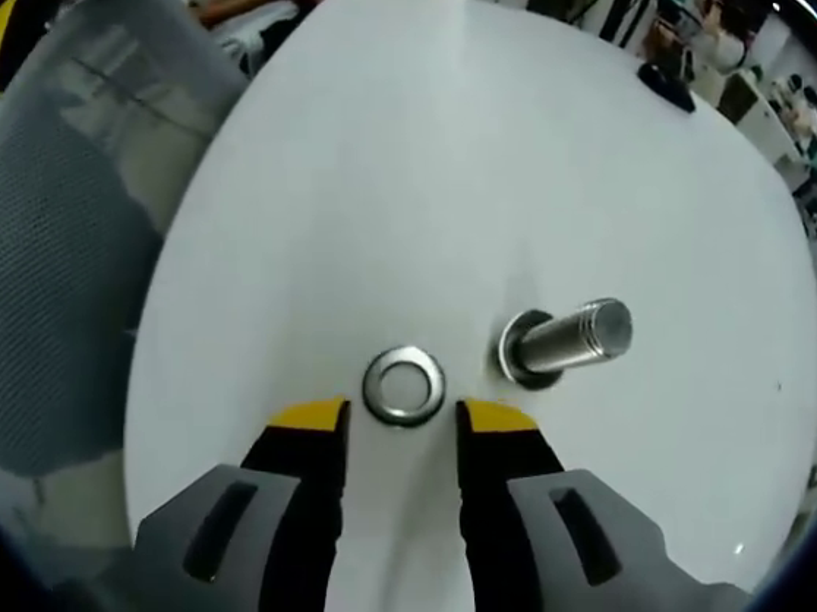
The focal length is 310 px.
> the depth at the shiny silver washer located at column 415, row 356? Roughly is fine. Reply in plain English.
0.13 m or so.
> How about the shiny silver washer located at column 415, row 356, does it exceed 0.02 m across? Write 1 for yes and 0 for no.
1
